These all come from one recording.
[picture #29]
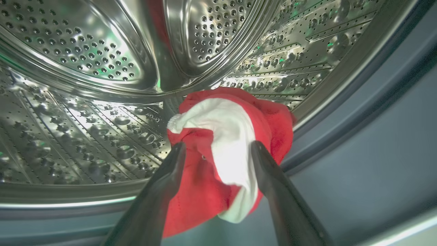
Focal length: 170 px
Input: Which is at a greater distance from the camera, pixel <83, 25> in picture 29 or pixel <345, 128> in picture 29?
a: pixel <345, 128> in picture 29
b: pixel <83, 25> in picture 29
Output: b: pixel <83, 25> in picture 29
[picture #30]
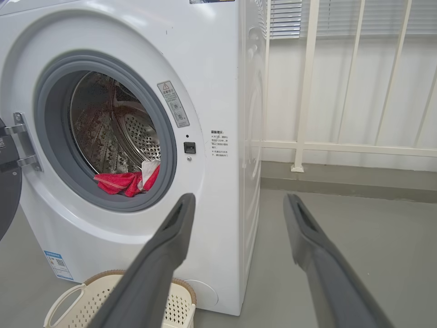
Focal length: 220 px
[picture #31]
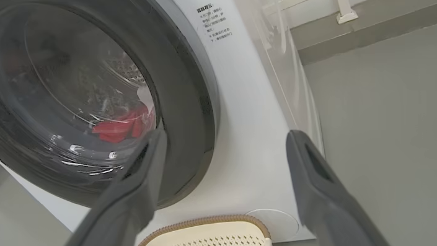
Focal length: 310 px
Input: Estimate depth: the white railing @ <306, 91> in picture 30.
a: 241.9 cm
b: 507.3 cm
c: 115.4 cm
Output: c: 115.4 cm
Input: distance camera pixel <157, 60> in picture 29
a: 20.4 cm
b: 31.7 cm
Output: b: 31.7 cm
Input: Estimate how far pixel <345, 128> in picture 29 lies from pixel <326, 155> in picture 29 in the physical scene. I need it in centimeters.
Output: 1.9 cm
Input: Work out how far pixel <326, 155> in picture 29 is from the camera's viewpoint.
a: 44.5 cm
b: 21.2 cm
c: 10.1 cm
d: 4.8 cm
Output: c: 10.1 cm
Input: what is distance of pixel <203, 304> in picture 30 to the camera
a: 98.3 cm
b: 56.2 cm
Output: b: 56.2 cm
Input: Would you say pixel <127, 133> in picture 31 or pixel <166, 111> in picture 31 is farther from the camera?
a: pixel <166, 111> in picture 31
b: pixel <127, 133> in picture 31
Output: b: pixel <127, 133> in picture 31
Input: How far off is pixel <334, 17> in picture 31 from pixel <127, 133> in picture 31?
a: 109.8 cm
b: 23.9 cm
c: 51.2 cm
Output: a: 109.8 cm
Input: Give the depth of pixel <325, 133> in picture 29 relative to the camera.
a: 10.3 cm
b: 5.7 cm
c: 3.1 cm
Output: a: 10.3 cm
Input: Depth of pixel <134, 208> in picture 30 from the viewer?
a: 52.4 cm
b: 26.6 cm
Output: a: 52.4 cm
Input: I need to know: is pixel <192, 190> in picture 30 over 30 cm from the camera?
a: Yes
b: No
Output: a: Yes
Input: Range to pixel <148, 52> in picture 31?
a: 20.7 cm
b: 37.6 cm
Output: b: 37.6 cm
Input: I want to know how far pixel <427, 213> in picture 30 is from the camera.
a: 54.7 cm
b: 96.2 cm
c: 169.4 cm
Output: b: 96.2 cm
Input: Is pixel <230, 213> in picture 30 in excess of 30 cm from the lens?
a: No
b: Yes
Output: b: Yes
